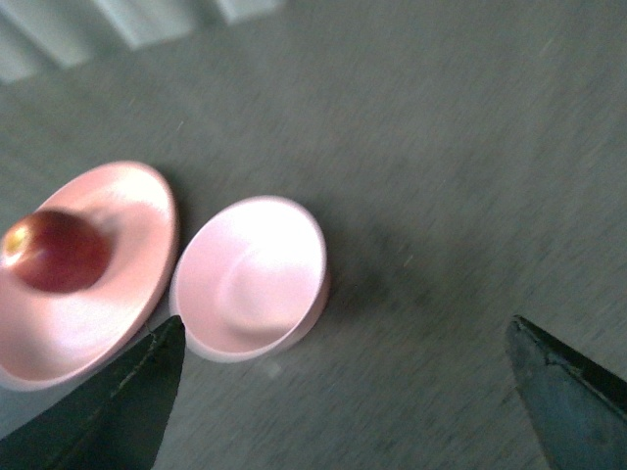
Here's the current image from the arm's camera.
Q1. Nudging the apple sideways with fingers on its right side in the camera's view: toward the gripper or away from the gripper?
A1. away from the gripper

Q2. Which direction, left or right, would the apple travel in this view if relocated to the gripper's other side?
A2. right

